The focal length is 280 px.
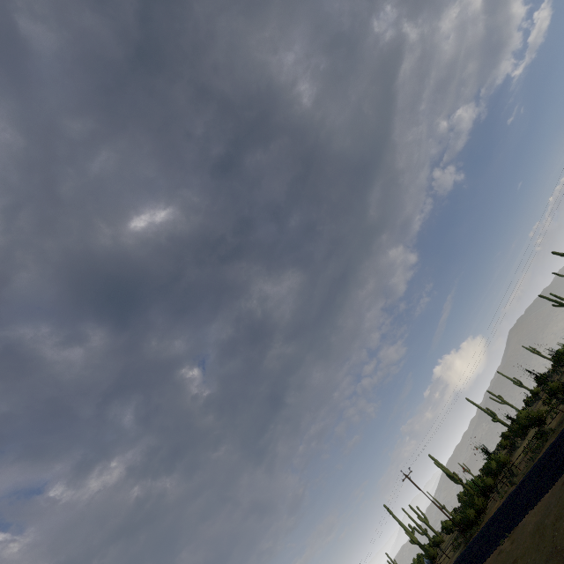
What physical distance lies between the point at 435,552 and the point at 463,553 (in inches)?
1063

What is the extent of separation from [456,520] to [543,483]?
3558cm

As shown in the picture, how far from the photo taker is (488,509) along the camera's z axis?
30.8m

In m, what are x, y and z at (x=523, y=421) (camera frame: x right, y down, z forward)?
(32.68, 18.87, 38.09)

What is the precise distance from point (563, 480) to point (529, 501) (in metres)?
4.71

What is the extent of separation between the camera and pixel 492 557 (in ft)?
61.0

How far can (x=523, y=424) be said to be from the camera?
37.7 m

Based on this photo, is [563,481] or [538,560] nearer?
[538,560]

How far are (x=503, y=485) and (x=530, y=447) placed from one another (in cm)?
579

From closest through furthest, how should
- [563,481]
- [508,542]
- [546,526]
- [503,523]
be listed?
[546,526], [563,481], [508,542], [503,523]

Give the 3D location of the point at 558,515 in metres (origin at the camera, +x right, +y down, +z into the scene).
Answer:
(12.99, 10.96, 13.26)

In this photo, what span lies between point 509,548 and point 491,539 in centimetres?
650

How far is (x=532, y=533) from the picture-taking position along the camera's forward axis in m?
14.7

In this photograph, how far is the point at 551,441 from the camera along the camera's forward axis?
23.0 m

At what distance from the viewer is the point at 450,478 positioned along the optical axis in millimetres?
49469

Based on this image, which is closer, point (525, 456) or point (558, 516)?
point (558, 516)

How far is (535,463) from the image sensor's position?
76.9ft

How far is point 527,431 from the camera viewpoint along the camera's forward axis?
1492 inches

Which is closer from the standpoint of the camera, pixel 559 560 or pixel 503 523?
pixel 559 560

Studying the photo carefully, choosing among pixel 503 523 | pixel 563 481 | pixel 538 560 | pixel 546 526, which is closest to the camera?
pixel 538 560

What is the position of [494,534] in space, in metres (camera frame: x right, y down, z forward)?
(16.05, 19.04, 21.27)

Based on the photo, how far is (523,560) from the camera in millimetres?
13820

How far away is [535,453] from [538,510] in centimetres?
1247
